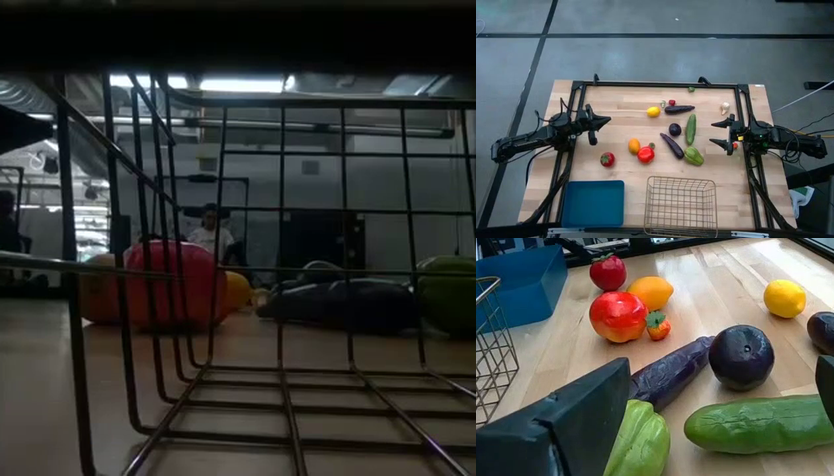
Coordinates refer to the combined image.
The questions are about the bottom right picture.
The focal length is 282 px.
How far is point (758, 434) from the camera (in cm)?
21.9
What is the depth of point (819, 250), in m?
0.59
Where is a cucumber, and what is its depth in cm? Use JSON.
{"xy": [758, 422], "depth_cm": 22.0}
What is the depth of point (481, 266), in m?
0.63
